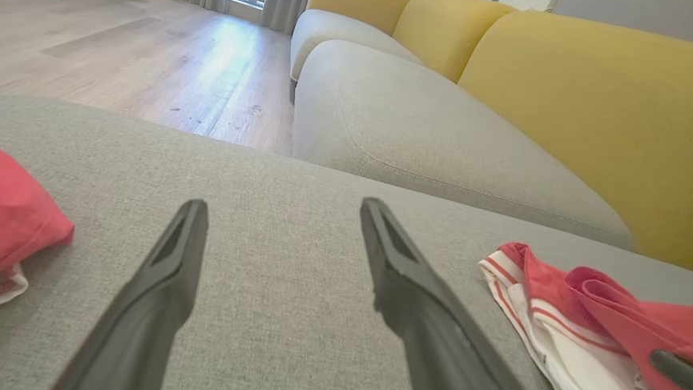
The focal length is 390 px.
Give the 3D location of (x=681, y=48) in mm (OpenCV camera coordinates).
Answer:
(683, -302, 875)

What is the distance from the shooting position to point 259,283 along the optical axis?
224 millimetres

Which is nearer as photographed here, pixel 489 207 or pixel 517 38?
pixel 489 207

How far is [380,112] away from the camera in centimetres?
74.9

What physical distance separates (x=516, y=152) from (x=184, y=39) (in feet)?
6.295

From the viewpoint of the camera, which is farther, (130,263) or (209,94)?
(209,94)

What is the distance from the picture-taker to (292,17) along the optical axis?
3.330 m

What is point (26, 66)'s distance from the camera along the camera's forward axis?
44.17 inches

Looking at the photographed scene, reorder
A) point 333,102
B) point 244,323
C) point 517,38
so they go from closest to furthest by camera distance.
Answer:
point 244,323, point 333,102, point 517,38

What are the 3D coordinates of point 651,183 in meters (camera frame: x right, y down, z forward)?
(0.561, -0.022, 0.804)

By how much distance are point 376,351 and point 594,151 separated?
0.913 m

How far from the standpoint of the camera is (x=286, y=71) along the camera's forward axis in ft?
7.370

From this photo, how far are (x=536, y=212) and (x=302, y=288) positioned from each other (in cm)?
54.6

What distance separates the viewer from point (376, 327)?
0.231m

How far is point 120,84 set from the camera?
126.8 cm

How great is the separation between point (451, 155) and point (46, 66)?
1.357 m

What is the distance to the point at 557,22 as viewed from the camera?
1.259 m

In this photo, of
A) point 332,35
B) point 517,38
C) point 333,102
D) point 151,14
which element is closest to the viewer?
point 333,102

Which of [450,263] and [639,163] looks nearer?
[450,263]

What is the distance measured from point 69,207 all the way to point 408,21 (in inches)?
98.96

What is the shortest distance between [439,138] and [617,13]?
117.1 centimetres

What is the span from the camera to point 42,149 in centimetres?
26.0

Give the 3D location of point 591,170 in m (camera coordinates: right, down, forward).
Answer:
(0.528, -0.054, 0.934)
